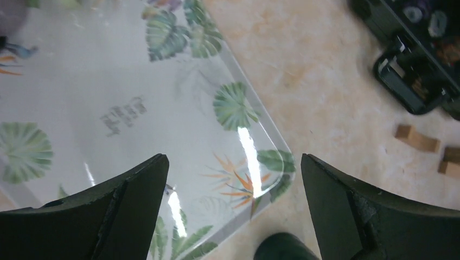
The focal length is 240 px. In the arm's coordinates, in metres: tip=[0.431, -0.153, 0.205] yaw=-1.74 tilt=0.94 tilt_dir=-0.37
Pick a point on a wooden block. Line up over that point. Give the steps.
Wooden block: pixel (417, 140)
Where the gripper would land: (199, 149)
Error right in the image ≈ 0.386 m
Error up in the image ≈ 0.013 m
Image right, in the arm's axes = (cos(yaw), sin(yaw)) = (cos(-1.74), sin(-1.74)) = (-0.168, -0.986)
Image up, in the arm's axes = (-sin(yaw), cos(yaw)) = (0.986, -0.168)
Move = error right × image right + error up × image up = 0.386 × (-0.168, -0.986) + 0.013 × (0.986, -0.168) = (-0.052, -0.383) m
Target = tip + move = (0.431, -0.153) + (-0.052, -0.383) = (0.379, -0.536) m
Distance to move = √((-0.052)² + (-0.383)²) = 0.387 m
Lined up before the move (within 0.02 m)? 0.387 ≥ 0.02, so no
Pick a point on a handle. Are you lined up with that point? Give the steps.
Handle: pixel (417, 106)
Where the gripper would land: (199, 149)
Error right in the image ≈ 0.356 m
Error up in the image ≈ 0.069 m
Image right, in the arm's axes = (cos(yaw), sin(yaw)) = (cos(-1.74), sin(-1.74)) = (-0.168, -0.986)
Image up, in the arm's axes = (-sin(yaw), cos(yaw)) = (0.986, -0.168)
Move = error right × image right + error up × image up = 0.356 × (-0.168, -0.986) + 0.069 × (0.986, -0.168) = (0.008, -0.363) m
Target = tip + move = (0.431, -0.153) + (0.008, -0.363) = (0.439, -0.516) m
Distance to move = √(0.008² + (-0.363)²) = 0.363 m
Lined up (within 0.02 m)? 0.363 ≥ 0.02, so no
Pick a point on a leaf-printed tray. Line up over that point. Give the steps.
Leaf-printed tray: pixel (125, 86)
Where the gripper would land: (199, 149)
Error right in the image ≈ -0.095 m
Error up in the image ≈ 0.079 m
Image right, in the arm's axes = (cos(yaw), sin(yaw)) = (cos(-1.74), sin(-1.74)) = (-0.168, -0.986)
Image up, in the arm's axes = (-sin(yaw), cos(yaw)) = (0.986, -0.168)
Move = error right × image right + error up × image up = -0.095 × (-0.168, -0.986) + 0.079 × (0.986, -0.168) = (0.094, 0.080) m
Target = tip + move = (0.431, -0.153) + (0.094, 0.080) = (0.525, -0.073) m
Distance to move = √(0.094² + 0.080²) = 0.123 m
Lined up before the move (within 0.02 m)? 0.123 ≥ 0.02, so no
